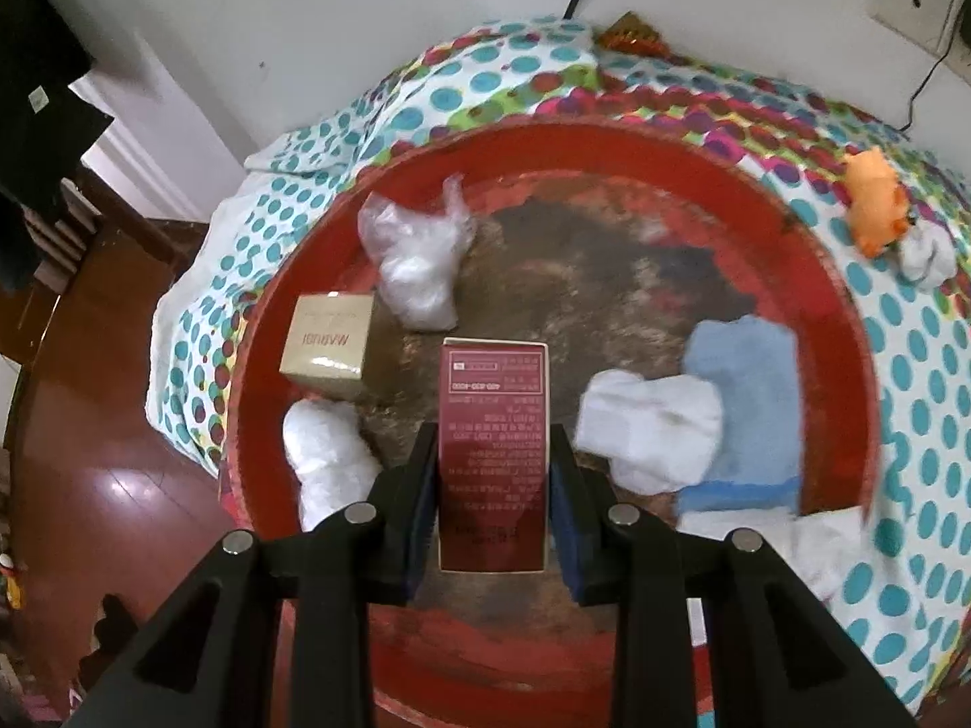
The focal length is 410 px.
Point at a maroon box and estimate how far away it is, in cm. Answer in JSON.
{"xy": [495, 383], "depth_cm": 10.8}
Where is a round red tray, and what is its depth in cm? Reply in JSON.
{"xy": [615, 237], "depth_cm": 23.2}
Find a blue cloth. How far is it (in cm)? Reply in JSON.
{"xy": [750, 356], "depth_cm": 15.1}
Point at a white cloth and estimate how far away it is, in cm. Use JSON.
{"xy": [659, 429], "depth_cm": 13.9}
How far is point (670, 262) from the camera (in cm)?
21.9
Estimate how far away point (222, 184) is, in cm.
83.4
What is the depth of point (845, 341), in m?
0.152
